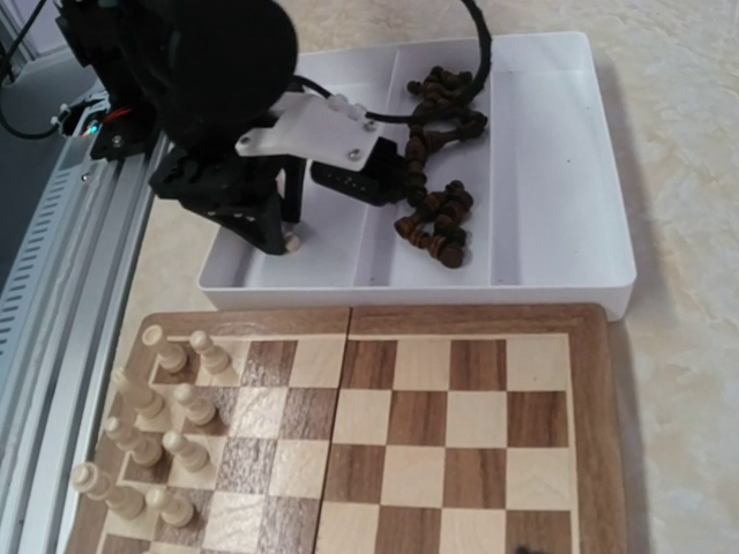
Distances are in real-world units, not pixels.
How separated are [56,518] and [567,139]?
0.441 metres

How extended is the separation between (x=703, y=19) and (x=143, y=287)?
22.25 inches

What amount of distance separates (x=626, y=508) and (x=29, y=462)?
1.195 feet

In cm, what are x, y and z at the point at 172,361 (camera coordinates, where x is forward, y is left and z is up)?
(33.8, 11.3, -5.0)

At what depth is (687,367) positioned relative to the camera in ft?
0.993

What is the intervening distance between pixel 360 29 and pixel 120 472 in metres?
0.493

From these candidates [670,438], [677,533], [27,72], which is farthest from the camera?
[27,72]

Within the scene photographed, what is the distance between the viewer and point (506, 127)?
0.448 metres

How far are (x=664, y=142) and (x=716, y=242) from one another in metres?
0.101

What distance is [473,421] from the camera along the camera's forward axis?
0.939 feet

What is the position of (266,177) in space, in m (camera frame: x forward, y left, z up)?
(0.336, 0.057, 0.058)

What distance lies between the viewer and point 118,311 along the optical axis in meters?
0.420

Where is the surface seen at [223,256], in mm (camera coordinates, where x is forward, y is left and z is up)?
(399, 97, 14)

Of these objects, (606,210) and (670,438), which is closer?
(670,438)

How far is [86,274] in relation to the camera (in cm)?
45.1

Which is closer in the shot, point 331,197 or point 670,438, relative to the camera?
point 670,438

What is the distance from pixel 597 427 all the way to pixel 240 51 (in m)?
0.236

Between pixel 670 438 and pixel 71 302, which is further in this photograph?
pixel 71 302

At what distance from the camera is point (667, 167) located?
0.394 meters

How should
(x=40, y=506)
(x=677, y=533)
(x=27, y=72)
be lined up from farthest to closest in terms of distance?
(x=27, y=72) → (x=40, y=506) → (x=677, y=533)

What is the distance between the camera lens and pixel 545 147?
0.426 m

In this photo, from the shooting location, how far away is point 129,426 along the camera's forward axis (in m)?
0.289

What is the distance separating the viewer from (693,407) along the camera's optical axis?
11.33 inches
